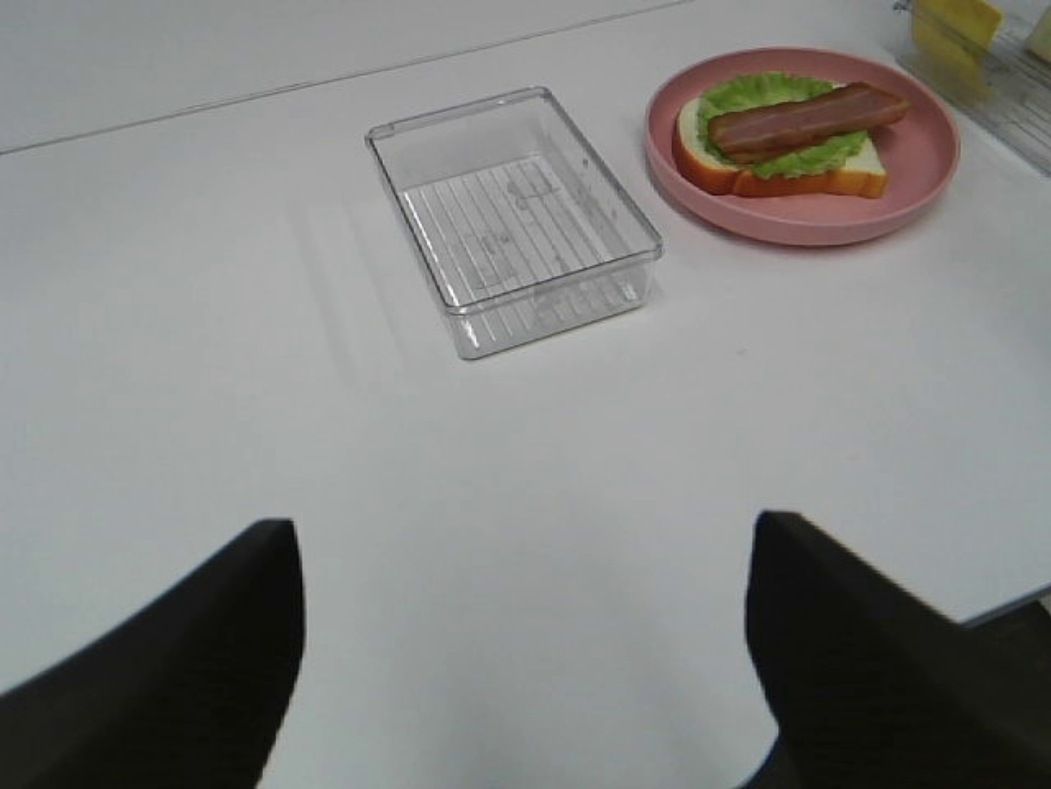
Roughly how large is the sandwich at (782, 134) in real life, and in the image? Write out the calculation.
Real size ≈ 12.8 cm
Edge pixels: (675, 134), (867, 134)
Apparent size = 867 - 675 = 192 px
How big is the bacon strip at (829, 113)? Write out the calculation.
Real size ≈ 13.6 cm
Edge pixels: (714, 142), (900, 97)
Apparent size = sqrt((900 - 714)^2 + (142 - 97)^2) = 191 px
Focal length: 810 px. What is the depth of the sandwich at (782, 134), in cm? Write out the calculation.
Distance from the camera = focal length * real size / apparent size = 810 * 12.8 / 192 = 54.0 cm
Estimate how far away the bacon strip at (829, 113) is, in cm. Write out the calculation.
Distance from the camera = focal length * real size / apparent size = 810 * 13.6 / 191 = 57.7 cm
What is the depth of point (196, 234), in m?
0.56
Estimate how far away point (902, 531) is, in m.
0.39
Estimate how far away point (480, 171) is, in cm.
59.6
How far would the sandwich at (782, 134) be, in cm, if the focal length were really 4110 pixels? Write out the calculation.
Distance from the camera = focal length * real size / apparent size = 4110 * 12.8 / 192 = 274.0 cm
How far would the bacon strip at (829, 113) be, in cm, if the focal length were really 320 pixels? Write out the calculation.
Distance from the camera = focal length * real size / apparent size = 320 * 13.6 / 191 = 22.8 cm
